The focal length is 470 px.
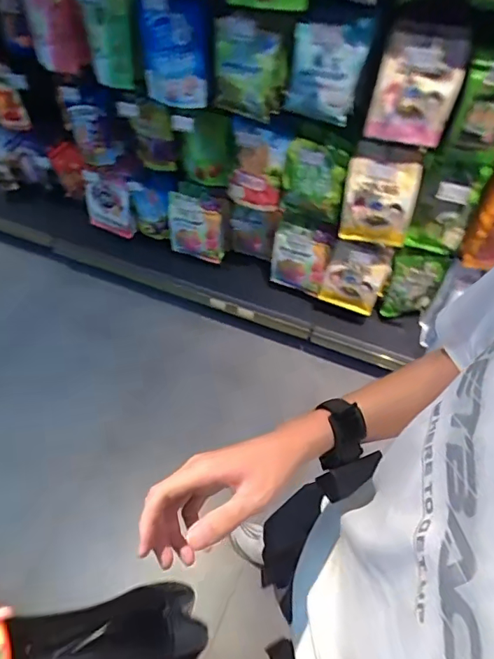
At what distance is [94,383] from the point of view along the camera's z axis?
80.41 inches

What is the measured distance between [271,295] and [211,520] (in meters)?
1.525

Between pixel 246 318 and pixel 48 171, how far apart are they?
101.0 cm

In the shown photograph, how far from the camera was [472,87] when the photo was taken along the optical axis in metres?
1.093

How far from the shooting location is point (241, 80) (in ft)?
3.970

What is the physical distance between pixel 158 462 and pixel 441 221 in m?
1.393

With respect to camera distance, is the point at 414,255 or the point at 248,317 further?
the point at 248,317

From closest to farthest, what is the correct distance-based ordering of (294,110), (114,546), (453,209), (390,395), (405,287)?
(390,395), (294,110), (453,209), (405,287), (114,546)

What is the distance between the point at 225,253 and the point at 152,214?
1.032ft

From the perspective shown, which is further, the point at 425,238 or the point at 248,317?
the point at 248,317

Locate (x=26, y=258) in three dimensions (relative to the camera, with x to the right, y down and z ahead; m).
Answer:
(-1.012, -0.327, 2.183)

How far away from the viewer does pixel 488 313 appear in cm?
41.8

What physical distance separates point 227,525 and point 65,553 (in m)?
1.930

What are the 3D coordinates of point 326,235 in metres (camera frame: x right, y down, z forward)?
(0.264, -0.313, 1.578)

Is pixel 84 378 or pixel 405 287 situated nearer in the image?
pixel 405 287

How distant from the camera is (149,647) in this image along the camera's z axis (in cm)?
28.2

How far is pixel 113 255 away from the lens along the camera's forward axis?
1.997 m

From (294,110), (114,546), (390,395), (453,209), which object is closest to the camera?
(390,395)

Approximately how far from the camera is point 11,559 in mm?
1883

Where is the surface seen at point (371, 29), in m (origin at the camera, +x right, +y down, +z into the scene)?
(0.288, -0.696, 1.102)

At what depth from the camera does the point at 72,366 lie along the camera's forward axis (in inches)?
83.40

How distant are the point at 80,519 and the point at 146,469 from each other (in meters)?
0.357

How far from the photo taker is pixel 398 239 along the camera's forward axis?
140.2cm
